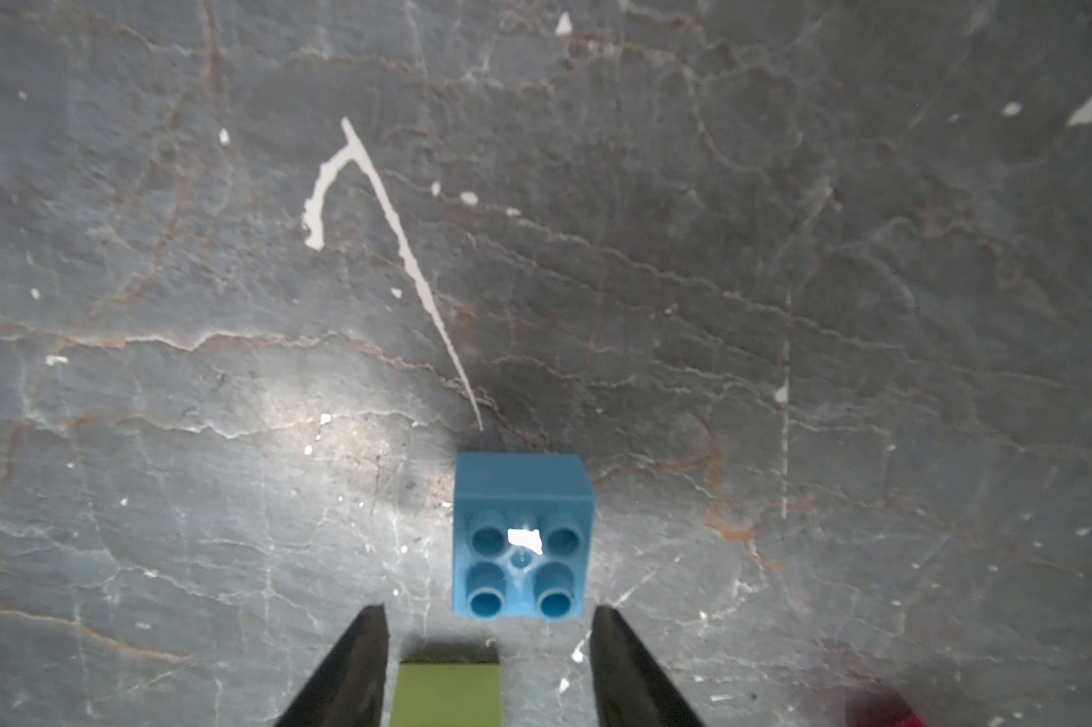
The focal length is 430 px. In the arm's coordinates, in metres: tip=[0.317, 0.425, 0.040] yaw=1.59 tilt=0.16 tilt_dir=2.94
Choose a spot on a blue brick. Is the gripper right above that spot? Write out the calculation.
Blue brick: at (518, 534)
Going straight down, the gripper lands at: (497, 608)
Error right in the image: about 0.004 m
Error up in the image: about 0.018 m
Image right, in the arm's axes = (cos(yaw), sin(yaw)) = (cos(1.59), sin(1.59)) = (-0.019, 1.000)
Image up, in the arm's axes = (-sin(yaw), cos(yaw)) = (-1.000, -0.019)
Move = error right * image right + error up * image up = 0.004 * (-0.019, 1.000) + 0.018 * (-1.000, -0.019) = (-0.018, 0.004) m
Goal = tip + move = (0.317, 0.425) + (-0.018, 0.004) = (0.299, 0.429) m
Distance to move = sqrt((-0.018)^2 + 0.004^2) = 0.018 m
Lined up (within 0.02 m)? 0.018 < 0.02, so yes
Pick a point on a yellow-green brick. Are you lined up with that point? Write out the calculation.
Yellow-green brick: at (446, 713)
Going straight down, the gripper lands at: (497, 608)
Error right in the image: about -0.014 m
Error up in the image: about -0.043 m
Image right, in the arm's axes = (cos(yaw), sin(yaw)) = (cos(1.59), sin(1.59)) = (-0.019, 1.000)
Image up, in the arm's axes = (-sin(yaw), cos(yaw)) = (-1.000, -0.019)
Move = error right * image right + error up * image up = -0.014 * (-0.019, 1.000) + (-0.043) * (-1.000, -0.019) = (0.043, -0.013) m
Goal = tip + move = (0.317, 0.425) + (0.043, -0.013) = (0.360, 0.412) m
Distance to move = sqrt(0.043^2 + (-0.013)^2) = 0.045 m
Lined up (within 0.02 m)? 0.045 >= 0.02, so no
